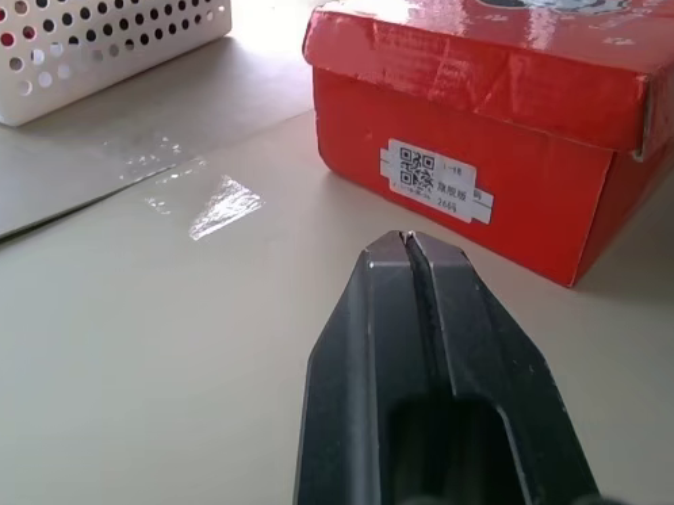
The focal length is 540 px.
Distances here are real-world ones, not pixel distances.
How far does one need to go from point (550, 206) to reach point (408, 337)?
13.3 centimetres

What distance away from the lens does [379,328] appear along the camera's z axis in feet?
0.221

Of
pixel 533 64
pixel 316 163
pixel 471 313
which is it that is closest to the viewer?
pixel 471 313

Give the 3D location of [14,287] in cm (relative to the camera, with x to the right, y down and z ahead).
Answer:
(-12.0, 1.3, 20.2)

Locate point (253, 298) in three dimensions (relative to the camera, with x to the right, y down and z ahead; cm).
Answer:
(-2.9, 1.6, 19.2)

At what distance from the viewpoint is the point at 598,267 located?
0.200 meters

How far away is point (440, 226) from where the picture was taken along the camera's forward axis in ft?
0.716

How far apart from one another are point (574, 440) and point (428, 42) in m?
0.151

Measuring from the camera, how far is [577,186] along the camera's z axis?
0.169m

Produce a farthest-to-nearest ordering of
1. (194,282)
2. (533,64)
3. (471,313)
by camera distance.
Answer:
(194,282) → (533,64) → (471,313)

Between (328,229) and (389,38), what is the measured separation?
79 mm

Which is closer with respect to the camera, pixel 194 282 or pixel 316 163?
pixel 194 282

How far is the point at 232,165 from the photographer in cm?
26.1

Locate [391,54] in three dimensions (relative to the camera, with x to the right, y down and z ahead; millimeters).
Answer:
(20, -73, 191)

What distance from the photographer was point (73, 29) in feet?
1.023

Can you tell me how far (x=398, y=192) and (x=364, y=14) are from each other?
0.072 m

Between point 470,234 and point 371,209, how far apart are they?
4.4 cm

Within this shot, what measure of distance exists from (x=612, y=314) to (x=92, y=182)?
23.0cm

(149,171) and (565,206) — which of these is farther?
(149,171)

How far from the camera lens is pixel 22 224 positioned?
0.759 feet

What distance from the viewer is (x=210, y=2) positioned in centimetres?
38.6

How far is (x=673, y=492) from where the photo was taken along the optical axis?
0.443 feet
